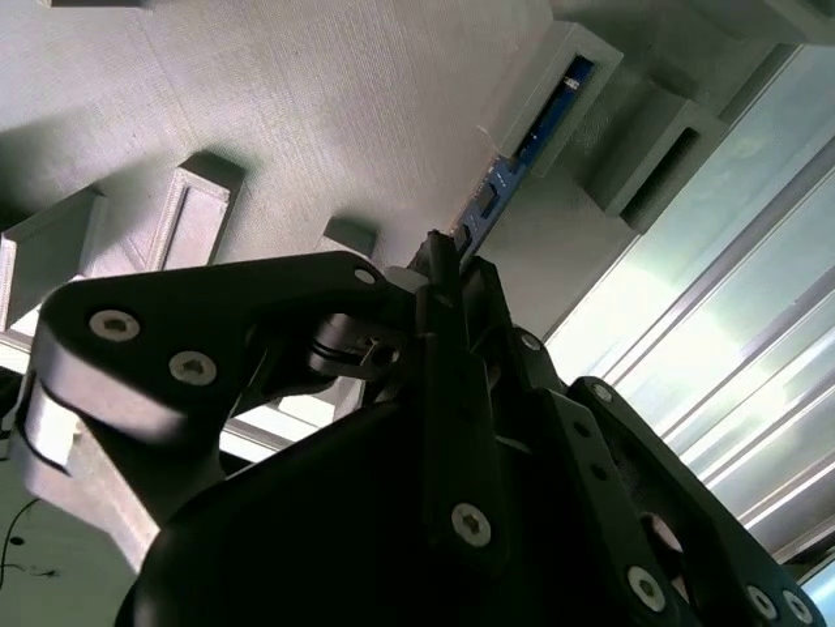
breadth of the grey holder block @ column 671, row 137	23 mm
